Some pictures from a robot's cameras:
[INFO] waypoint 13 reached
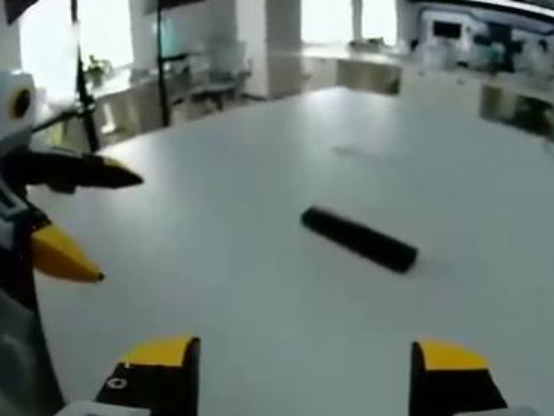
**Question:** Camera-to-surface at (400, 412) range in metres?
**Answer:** 0.18 m

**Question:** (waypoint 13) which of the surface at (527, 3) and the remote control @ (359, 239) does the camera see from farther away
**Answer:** the surface at (527, 3)

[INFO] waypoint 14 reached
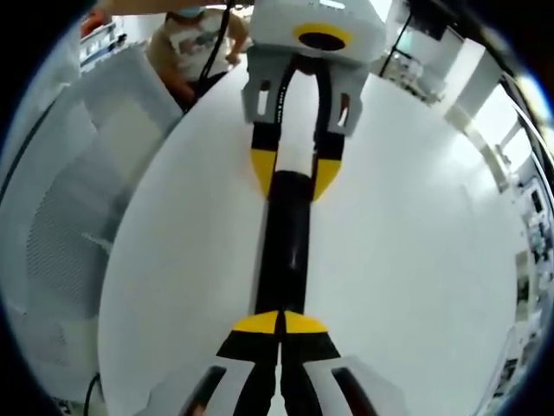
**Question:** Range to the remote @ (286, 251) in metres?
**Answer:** 0.15 m

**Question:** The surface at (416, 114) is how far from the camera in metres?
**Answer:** 0.34 m

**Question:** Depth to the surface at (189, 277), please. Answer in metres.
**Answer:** 0.14 m

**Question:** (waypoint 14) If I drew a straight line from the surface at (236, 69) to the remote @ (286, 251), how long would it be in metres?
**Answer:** 0.42 m

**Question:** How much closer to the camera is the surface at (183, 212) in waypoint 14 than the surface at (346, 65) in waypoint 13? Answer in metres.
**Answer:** 2.93 m

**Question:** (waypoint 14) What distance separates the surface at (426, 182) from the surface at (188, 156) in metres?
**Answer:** 0.36 m

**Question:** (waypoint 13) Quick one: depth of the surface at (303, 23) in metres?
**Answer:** 3.51 m

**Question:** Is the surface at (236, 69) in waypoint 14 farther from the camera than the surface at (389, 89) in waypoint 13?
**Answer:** no

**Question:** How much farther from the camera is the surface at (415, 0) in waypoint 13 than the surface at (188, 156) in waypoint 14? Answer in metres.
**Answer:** 3.81 m

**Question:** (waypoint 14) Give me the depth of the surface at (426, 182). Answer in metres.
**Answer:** 0.23 m

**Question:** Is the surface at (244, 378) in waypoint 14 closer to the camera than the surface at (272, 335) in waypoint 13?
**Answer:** yes

